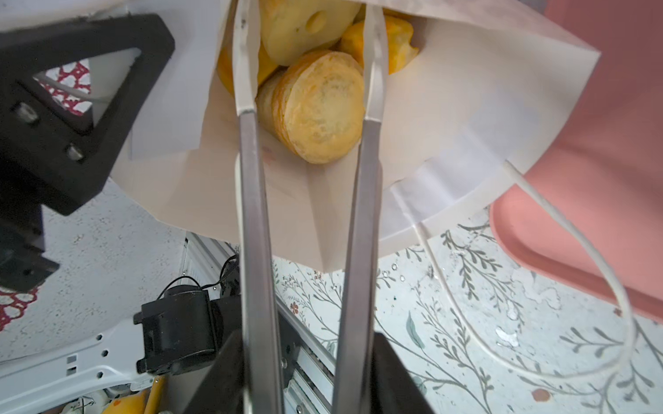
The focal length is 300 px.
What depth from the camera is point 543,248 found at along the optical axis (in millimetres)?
211

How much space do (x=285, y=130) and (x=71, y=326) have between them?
2.190ft

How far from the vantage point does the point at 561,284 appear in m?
0.207

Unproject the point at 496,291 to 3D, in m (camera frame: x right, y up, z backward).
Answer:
(0.120, -0.057, -0.233)

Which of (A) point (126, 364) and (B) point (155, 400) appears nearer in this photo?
(A) point (126, 364)

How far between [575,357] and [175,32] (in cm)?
28.7

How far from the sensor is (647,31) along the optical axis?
175mm

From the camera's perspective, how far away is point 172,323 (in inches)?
12.92

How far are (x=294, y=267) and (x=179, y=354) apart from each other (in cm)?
15.5

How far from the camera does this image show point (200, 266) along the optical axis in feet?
1.959

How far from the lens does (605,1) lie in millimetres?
186

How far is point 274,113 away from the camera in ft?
0.604

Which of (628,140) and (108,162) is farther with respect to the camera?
(628,140)

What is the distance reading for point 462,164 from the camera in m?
0.178

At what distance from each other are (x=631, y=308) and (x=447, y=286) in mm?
101

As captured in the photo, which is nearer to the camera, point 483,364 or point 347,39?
point 347,39

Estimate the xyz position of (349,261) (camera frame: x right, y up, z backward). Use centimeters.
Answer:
(0.5, -1.5, -8.9)
